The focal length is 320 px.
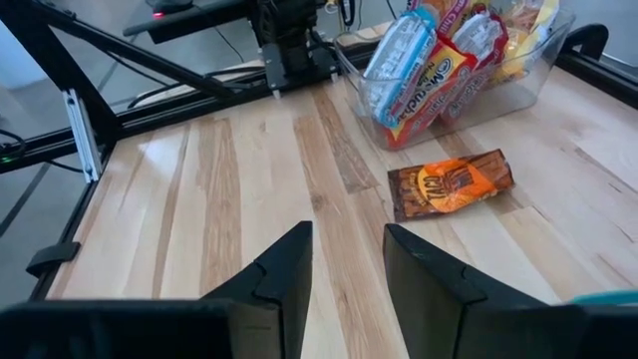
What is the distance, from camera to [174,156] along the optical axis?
0.518m

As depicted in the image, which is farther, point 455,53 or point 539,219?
point 455,53

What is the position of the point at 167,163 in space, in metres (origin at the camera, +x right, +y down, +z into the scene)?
(-0.237, -0.028, 0.508)

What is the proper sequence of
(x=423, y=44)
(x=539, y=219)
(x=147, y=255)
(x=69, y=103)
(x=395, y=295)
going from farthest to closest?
(x=69, y=103)
(x=147, y=255)
(x=423, y=44)
(x=539, y=219)
(x=395, y=295)

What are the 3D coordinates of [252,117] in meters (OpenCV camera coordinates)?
(-0.113, -0.109, 0.554)

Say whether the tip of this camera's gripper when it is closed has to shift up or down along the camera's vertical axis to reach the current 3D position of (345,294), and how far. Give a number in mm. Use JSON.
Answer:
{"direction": "down", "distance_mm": 86}

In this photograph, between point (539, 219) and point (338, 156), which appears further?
point (338, 156)

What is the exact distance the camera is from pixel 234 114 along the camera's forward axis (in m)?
0.574

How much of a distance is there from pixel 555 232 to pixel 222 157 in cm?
42.0

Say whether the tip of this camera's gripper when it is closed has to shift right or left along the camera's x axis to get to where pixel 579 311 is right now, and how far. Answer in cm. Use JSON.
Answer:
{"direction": "right", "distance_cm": 1.9}

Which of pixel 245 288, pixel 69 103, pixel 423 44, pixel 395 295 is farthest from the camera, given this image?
pixel 69 103

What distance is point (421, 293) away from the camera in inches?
2.93

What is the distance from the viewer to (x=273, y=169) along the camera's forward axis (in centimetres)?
44.5

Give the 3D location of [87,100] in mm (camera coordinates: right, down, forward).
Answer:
(-386, -135, 535)

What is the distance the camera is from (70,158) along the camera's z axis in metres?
0.630

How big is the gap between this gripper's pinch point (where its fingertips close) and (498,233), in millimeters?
259

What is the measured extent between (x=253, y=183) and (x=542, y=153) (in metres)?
0.350

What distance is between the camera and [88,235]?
0.427 m

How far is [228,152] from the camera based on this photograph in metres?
0.496

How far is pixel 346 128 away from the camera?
0.476 metres

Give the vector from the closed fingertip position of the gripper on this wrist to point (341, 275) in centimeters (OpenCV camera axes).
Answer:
(1.1, 7.2, 20.2)

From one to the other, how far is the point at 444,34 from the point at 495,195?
210 millimetres

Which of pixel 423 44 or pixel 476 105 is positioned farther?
pixel 476 105

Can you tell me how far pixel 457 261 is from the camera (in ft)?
0.247

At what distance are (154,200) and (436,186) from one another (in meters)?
0.371

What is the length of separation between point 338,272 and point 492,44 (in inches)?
12.25
